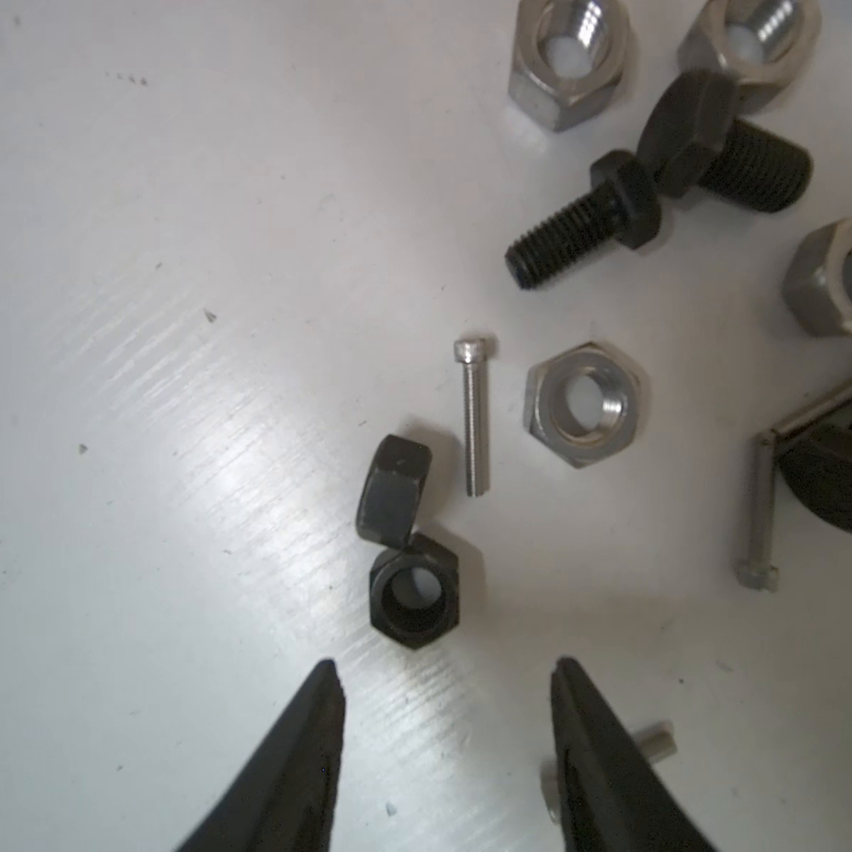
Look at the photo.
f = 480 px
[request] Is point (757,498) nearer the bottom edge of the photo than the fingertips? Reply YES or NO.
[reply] NO.
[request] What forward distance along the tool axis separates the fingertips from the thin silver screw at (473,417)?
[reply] The thin silver screw at (473,417) is 3.8 cm ahead.
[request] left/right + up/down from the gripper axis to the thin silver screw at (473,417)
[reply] The in-plane displacement from the gripper axis to the thin silver screw at (473,417) amounts to 0.7 cm to the right and 3.7 cm up.
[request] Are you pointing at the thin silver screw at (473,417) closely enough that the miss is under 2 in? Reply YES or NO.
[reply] YES
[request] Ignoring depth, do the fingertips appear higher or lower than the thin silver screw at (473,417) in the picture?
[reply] In the picture, the fingertips appear lower than the thin silver screw at (473,417).
